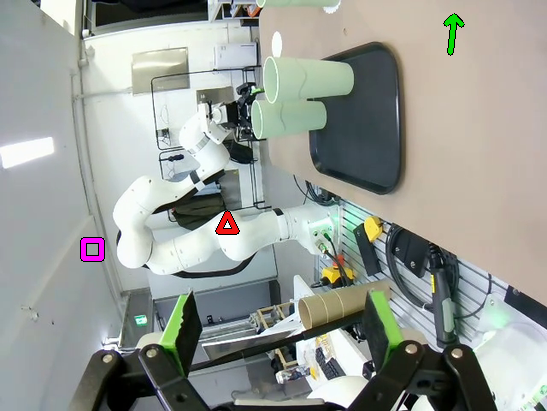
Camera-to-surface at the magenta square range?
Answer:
369 cm.
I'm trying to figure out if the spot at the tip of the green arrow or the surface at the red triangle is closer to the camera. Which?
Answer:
The spot at the tip of the green arrow.
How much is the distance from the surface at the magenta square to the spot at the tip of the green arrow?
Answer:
440 cm.
